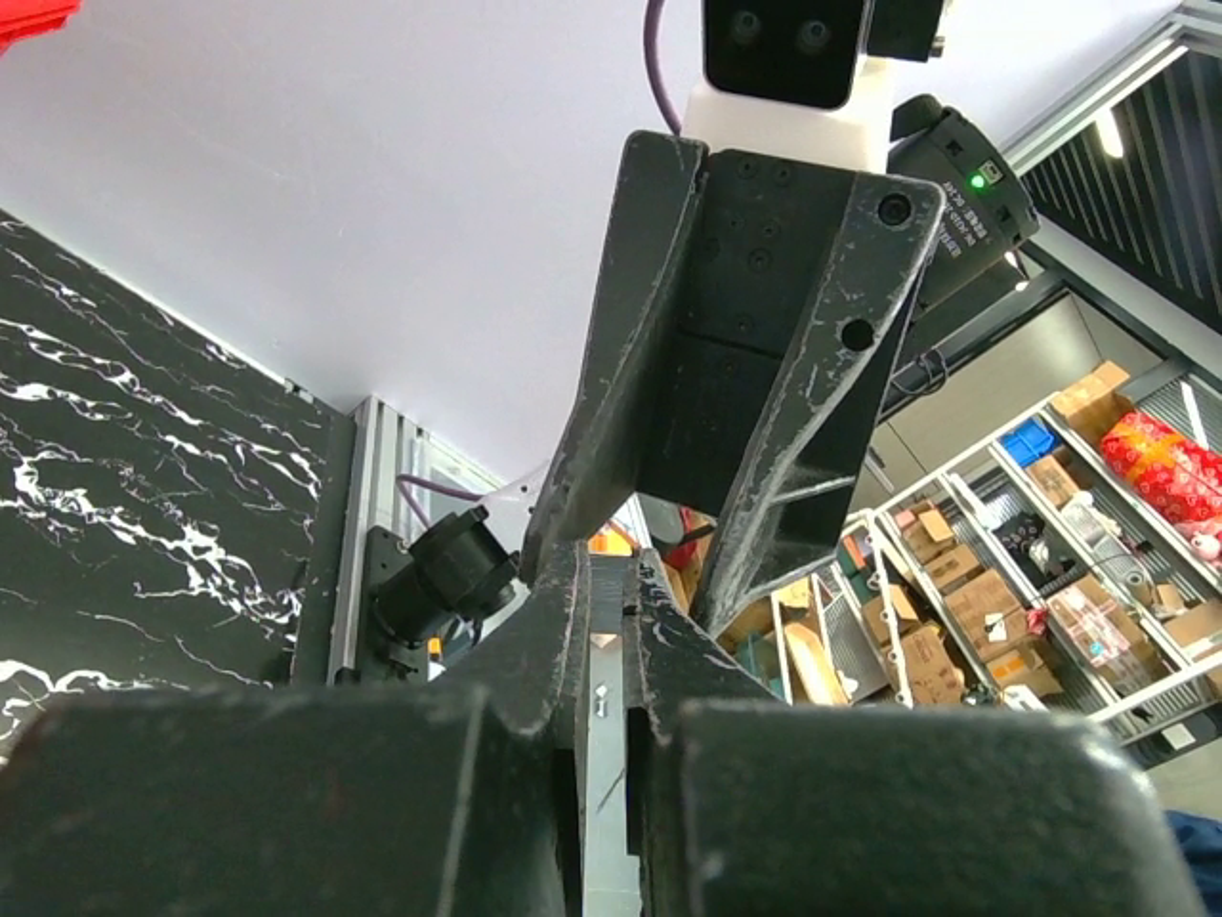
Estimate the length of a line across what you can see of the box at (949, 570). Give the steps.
True size ≈ 24.9 cm
Edges: (934, 580), (974, 555)
Size in the image = sqrt((974 - 934)^2 + (580 - 555)^2) = 47 px
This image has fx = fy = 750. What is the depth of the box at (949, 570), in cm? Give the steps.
Distance = focal length * true size / size in the image = 750 * 24.9 / 47 = 397.3 cm
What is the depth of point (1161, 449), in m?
3.593
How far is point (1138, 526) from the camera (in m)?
3.627
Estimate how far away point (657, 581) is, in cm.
12.1
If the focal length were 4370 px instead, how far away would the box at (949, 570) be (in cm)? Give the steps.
Distance = focal length * true size / size in the image = 4370 * 24.9 / 47 = 2315.2 cm
